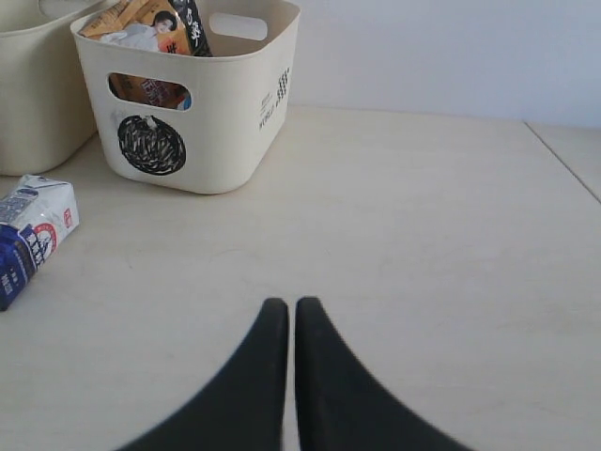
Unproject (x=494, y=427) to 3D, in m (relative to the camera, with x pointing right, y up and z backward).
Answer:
(0.120, -0.136, -0.287)

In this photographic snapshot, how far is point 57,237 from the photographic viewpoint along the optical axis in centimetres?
37.3

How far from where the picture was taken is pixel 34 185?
14.46 inches

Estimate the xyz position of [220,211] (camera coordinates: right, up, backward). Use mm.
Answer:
(-76, -5, -444)

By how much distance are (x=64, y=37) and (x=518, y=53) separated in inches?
21.30

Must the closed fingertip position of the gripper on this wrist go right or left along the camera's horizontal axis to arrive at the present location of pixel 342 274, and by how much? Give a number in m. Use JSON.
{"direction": "right", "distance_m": 0.037}

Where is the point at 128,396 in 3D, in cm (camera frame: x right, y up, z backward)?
(-10.4, -11.6, -28.5)

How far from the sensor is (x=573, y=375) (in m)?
0.324

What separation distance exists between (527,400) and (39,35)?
47.4 cm

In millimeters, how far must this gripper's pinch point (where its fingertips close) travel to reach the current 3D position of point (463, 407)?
227

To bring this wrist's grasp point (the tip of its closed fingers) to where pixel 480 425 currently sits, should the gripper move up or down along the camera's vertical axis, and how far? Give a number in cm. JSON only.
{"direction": "down", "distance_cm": 10.3}

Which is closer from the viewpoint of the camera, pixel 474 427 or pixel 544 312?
pixel 474 427

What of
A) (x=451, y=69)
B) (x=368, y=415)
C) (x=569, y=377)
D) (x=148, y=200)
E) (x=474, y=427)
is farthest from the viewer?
(x=451, y=69)

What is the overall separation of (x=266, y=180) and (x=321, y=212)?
0.077 meters

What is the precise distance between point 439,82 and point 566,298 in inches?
14.07

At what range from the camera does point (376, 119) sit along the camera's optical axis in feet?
2.124

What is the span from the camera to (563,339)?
0.349 meters

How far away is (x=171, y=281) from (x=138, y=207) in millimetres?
108

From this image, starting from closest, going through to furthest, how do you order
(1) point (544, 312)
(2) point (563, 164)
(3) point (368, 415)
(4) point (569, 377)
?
(3) point (368, 415), (4) point (569, 377), (1) point (544, 312), (2) point (563, 164)

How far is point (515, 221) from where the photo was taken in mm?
470

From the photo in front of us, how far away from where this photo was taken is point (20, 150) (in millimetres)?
444

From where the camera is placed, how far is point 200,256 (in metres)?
0.392

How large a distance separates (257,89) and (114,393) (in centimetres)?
27.1

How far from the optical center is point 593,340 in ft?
1.150

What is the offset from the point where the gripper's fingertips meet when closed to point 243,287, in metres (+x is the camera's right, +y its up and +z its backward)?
(-0.043, -0.033, -0.246)

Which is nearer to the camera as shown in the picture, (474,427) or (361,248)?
(474,427)

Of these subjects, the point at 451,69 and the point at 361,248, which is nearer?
the point at 361,248
